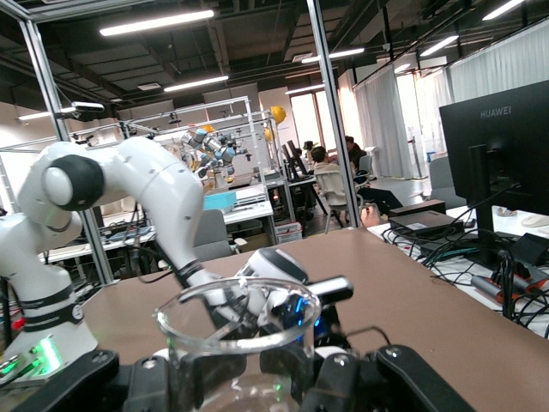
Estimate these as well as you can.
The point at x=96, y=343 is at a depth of 895 mm.
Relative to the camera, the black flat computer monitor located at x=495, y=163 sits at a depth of 903 mm.
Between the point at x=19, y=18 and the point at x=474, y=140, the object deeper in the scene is the point at x=19, y=18.
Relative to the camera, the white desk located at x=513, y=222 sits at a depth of 1188 mm.
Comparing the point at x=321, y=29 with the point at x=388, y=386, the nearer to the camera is the point at x=388, y=386.
